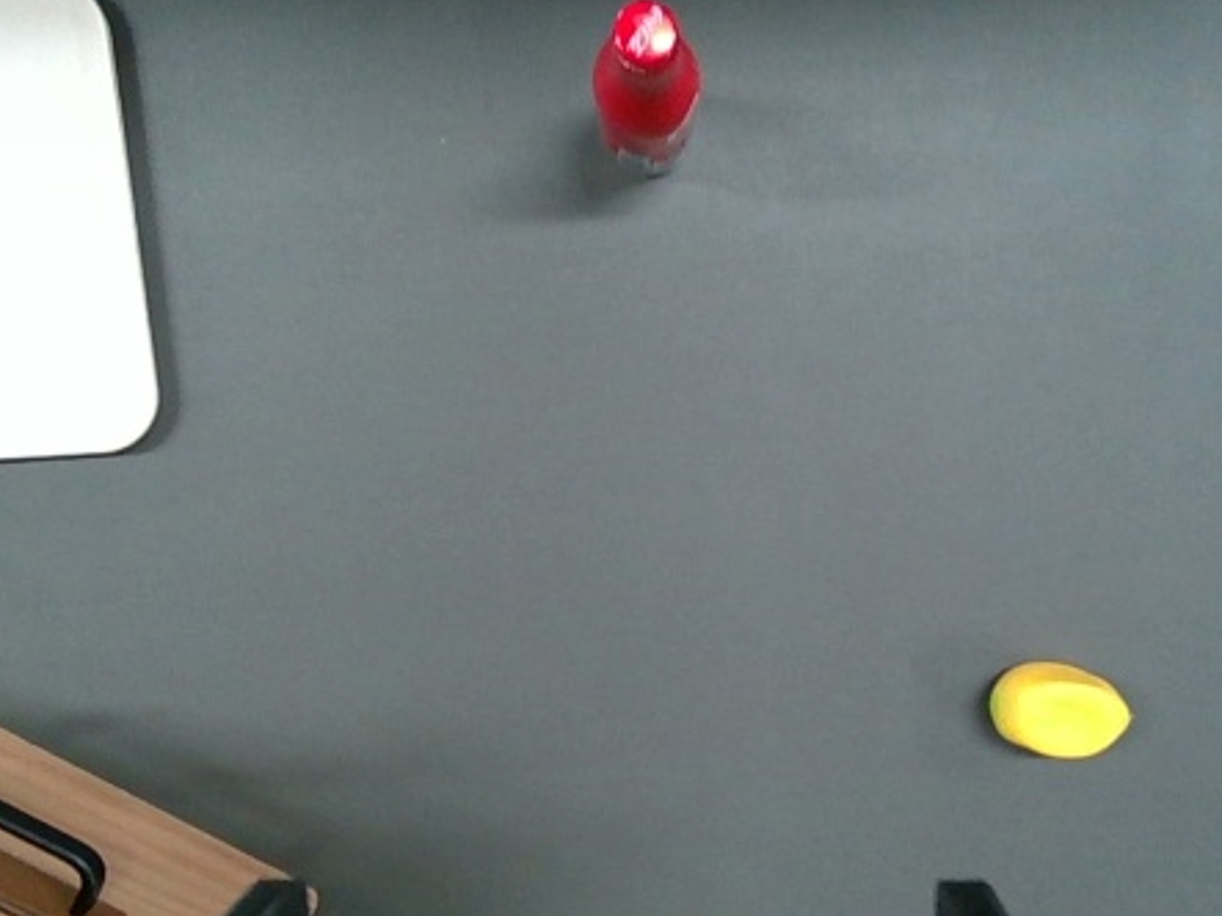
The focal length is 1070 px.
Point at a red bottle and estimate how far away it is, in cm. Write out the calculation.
Pixel: (644, 86)
Endpoints: (594, 63), (698, 98)
Size in the image = √((698 − 594)² + (98 − 63)²) = 110 px
Physical size ≈ 5.2 cm
Depth = focal length × physical size / size in the image = 1070 × 5.2 / 110 = 50.6 cm
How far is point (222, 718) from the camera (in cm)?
67.2
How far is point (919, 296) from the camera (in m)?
0.651
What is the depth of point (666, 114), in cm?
50.7
